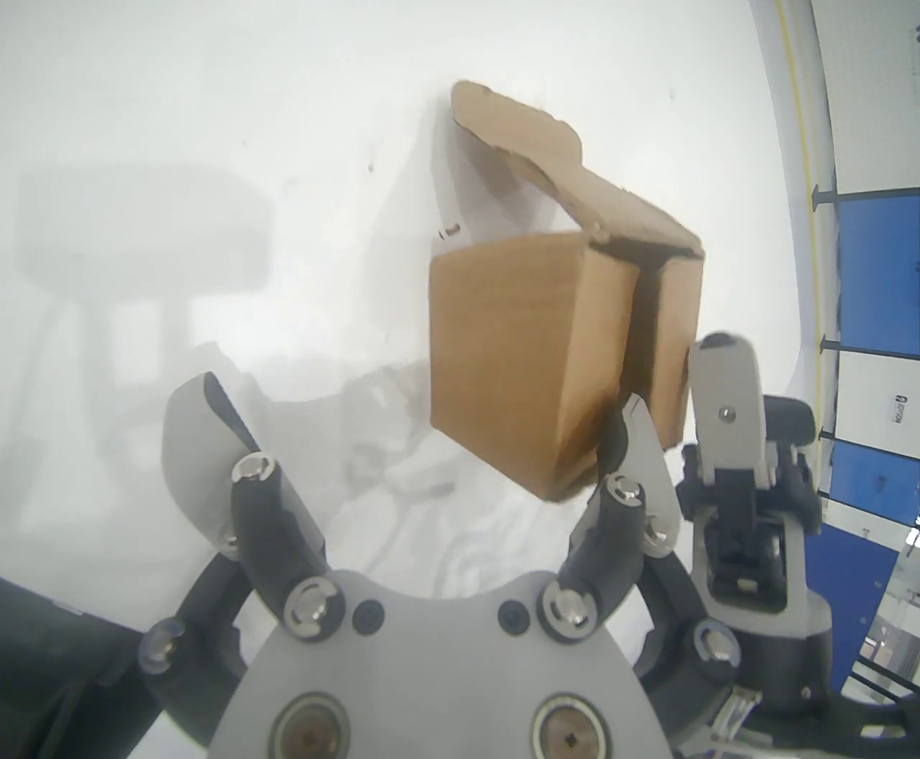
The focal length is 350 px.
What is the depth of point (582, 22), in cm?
17.9
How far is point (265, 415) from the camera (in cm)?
13.3
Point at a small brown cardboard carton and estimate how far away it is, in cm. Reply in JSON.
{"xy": [548, 328], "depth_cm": 10.5}
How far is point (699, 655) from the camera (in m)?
0.061
